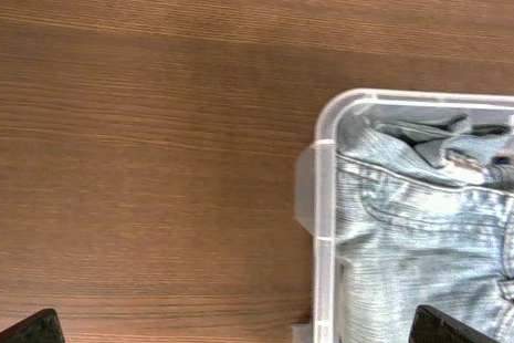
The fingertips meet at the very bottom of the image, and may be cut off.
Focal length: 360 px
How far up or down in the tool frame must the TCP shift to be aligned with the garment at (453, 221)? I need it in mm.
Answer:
Down 56 mm
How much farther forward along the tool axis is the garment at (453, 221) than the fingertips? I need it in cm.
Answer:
About 15.6 cm
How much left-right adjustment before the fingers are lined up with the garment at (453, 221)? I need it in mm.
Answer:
Right 157 mm
